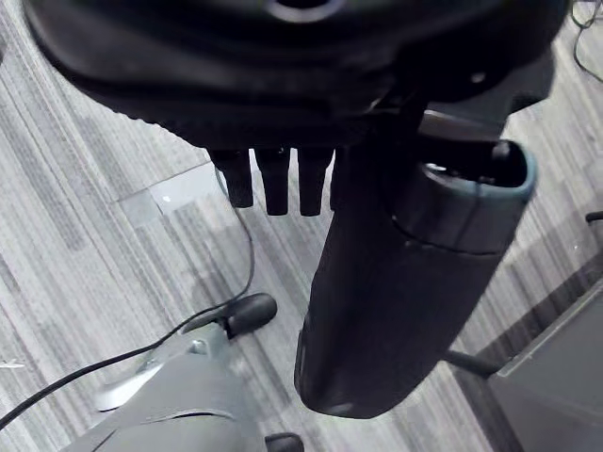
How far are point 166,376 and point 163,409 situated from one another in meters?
0.13

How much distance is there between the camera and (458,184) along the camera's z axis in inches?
2.04

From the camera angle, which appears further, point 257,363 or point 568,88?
point 568,88

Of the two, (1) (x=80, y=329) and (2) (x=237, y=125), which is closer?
(2) (x=237, y=125)

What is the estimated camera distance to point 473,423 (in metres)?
0.72

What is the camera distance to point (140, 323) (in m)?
0.57

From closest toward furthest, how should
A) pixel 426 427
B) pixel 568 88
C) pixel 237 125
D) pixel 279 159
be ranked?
1. pixel 237 125
2. pixel 279 159
3. pixel 426 427
4. pixel 568 88

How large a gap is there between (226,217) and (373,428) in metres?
0.59

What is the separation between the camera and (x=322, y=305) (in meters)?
0.08

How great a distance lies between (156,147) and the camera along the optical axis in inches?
23.64

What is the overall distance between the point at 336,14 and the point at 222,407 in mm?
238

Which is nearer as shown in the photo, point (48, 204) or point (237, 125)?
point (237, 125)

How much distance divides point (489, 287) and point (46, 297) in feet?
3.24

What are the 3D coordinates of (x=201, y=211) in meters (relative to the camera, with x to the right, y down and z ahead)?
(-0.239, -0.054, 0.610)

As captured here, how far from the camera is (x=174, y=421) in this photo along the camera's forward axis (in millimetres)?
175

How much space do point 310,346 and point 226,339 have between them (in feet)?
1.72

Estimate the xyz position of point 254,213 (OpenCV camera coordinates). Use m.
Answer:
(-0.129, -0.052, 0.631)

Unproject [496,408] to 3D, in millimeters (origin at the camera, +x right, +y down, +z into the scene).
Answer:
(471, 441, 733)

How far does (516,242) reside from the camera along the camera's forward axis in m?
0.78

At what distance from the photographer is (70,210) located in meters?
0.56

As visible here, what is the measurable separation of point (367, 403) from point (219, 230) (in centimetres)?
57.2

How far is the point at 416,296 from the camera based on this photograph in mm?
65

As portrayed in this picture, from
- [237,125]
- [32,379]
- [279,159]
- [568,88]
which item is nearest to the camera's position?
[237,125]
